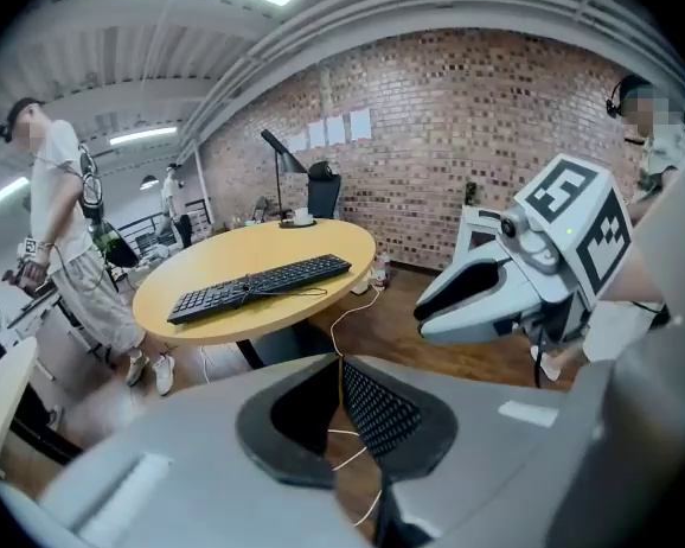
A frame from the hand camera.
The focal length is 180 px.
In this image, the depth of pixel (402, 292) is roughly 163 cm.
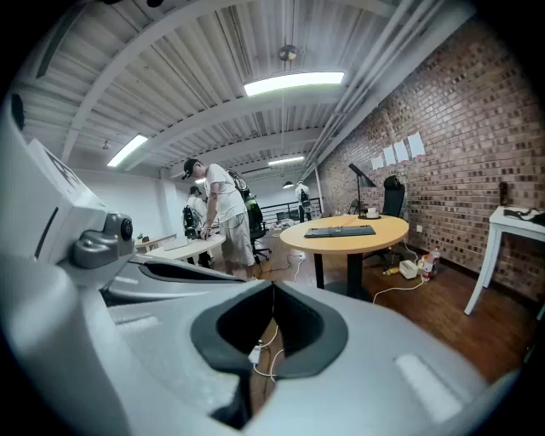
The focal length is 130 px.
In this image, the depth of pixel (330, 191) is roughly 450 cm.
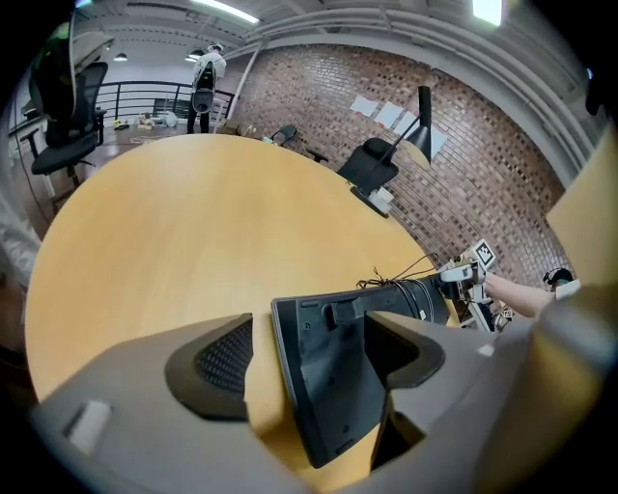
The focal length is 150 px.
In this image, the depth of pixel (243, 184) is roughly 23 cm.
